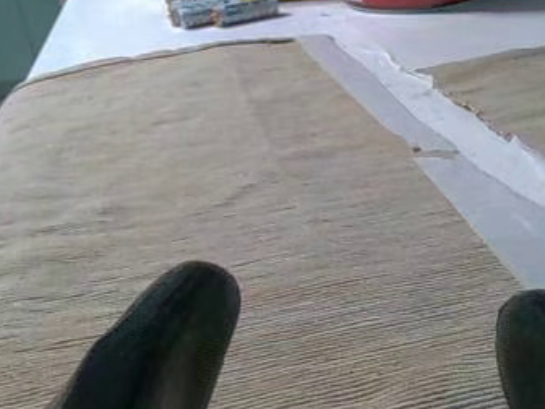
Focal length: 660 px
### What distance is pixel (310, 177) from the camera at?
24.2 centimeters

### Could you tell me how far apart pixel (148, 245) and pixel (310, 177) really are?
6.5 centimeters

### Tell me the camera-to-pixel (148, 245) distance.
21.3 centimeters

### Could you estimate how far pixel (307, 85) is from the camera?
33.2 centimeters

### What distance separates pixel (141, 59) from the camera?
39.7 centimeters

